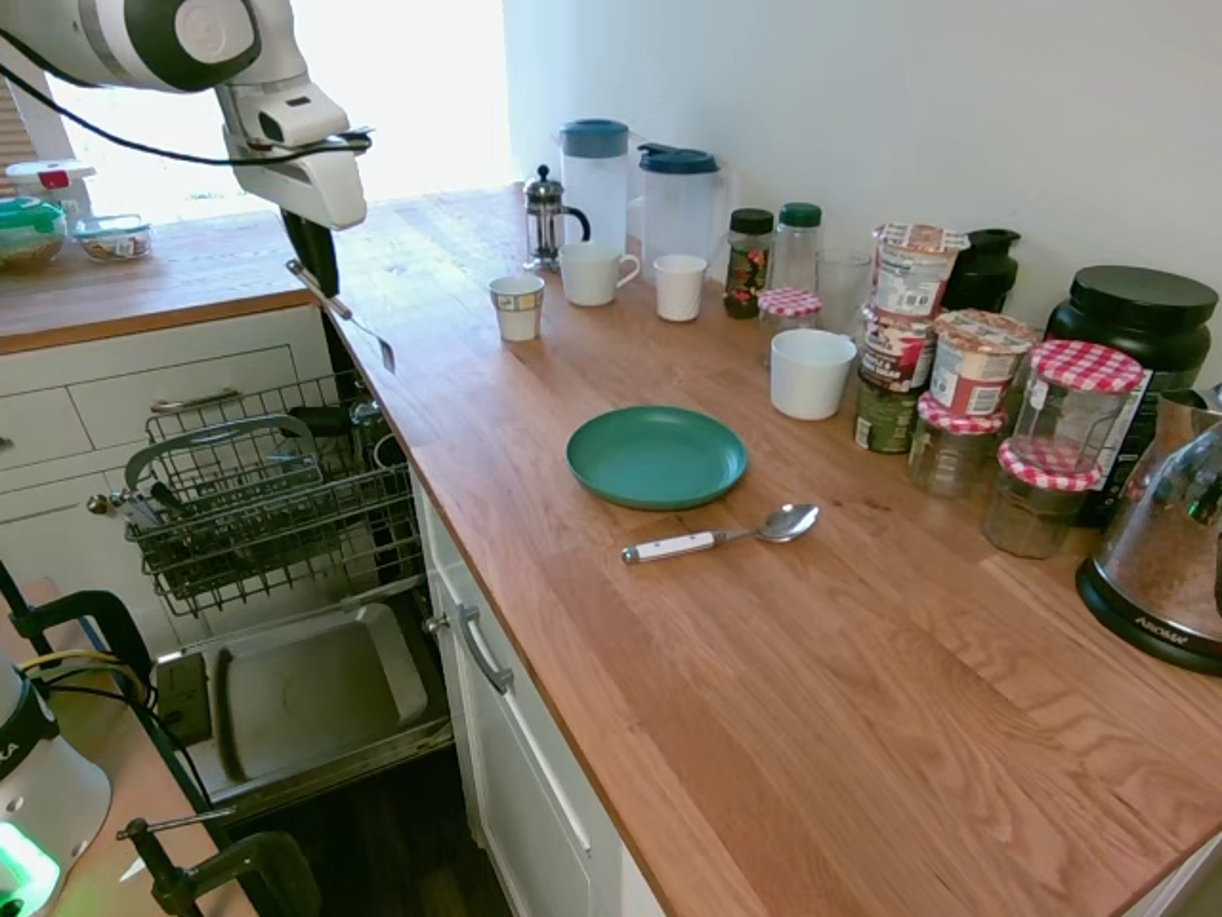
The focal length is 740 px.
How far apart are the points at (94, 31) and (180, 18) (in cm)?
6.7
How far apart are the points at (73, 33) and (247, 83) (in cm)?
12.5
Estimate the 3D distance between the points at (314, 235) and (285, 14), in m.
0.20
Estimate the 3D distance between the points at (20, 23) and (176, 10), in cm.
13.7
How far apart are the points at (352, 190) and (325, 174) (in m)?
0.03
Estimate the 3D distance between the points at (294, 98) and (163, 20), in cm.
12.7
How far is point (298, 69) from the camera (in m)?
0.67
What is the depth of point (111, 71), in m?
0.59
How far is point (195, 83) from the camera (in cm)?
59.1
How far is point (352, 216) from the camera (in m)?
0.70
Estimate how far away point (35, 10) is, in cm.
57.5
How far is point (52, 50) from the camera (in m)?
0.59
